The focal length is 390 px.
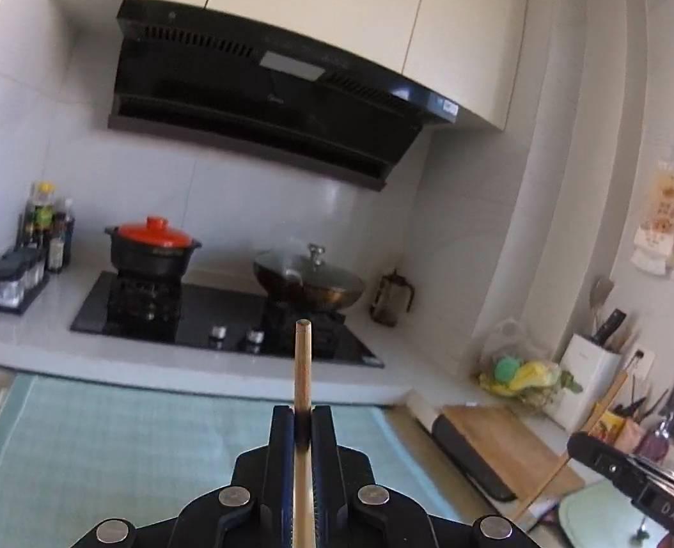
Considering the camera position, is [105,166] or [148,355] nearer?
[148,355]

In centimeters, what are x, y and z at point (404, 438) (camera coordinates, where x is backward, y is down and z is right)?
(-78.4, 34.6, 15.0)

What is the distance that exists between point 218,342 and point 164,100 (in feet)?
2.177

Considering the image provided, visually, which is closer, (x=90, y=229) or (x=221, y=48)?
(x=221, y=48)

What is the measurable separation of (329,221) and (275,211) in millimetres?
192

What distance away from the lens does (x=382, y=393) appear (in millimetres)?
882

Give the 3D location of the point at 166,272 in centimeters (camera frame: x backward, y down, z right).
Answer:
(-87.5, -1.1, -40.1)

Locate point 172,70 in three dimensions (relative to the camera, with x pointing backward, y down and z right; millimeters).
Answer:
(-861, -540, -403)

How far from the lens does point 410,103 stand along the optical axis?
3.190 feet

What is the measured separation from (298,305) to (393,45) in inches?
27.81

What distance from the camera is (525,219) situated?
3.383 feet

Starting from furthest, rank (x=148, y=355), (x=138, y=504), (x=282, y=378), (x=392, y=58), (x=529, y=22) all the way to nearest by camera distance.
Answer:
1. (x=529, y=22)
2. (x=392, y=58)
3. (x=282, y=378)
4. (x=148, y=355)
5. (x=138, y=504)

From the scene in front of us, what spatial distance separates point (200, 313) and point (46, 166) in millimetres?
680

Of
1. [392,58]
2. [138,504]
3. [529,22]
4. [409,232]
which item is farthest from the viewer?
[409,232]

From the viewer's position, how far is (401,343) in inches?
48.24

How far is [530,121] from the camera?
977 millimetres

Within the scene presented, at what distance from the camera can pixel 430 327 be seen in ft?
4.044

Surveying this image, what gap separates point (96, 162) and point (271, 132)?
53.6 centimetres

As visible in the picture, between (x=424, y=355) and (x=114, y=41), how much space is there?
4.485 ft

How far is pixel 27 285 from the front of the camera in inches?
27.41

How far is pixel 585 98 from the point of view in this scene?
0.973 metres

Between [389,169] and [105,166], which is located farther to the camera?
[389,169]

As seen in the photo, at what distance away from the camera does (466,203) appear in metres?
1.182
